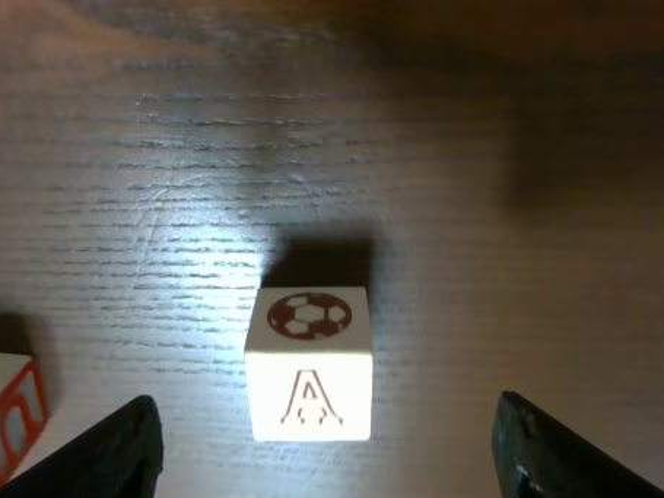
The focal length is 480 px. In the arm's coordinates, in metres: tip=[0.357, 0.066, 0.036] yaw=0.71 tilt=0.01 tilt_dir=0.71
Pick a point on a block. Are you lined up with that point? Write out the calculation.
Block: at (308, 345)
Where the gripper would land: (317, 377)
Gap right in the picture ≈ -0.003 m
Gap up in the picture ≈ 0.006 m
Picture right, in the arm's axes = (cos(yaw), sin(yaw)) = (cos(0.71), sin(0.71)) = (0.758, 0.652)
Picture up, in the arm's axes = (-sin(yaw), cos(yaw)) = (-0.652, 0.758)
Move = gap right × picture right + gap up × picture up = -0.003 × (0.758, 0.652) + 0.006 × (-0.652, 0.758) = (-0.006, 0.003) m
New position = tip + move = (0.357, 0.066) + (-0.006, 0.003) = (0.351, 0.069) m
Length of the move = √((-0.006)² + 0.003²) = 0.007 m
Lined up (within 0.02 m)? 0.007 < 0.02, so yes
